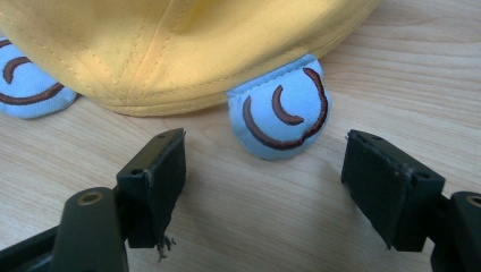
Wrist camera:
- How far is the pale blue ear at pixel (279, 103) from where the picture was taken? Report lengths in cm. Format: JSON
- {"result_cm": 9.9}
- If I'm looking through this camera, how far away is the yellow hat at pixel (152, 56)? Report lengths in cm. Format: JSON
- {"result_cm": 10.3}
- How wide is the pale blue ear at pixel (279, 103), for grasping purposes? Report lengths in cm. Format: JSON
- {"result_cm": 4.3}
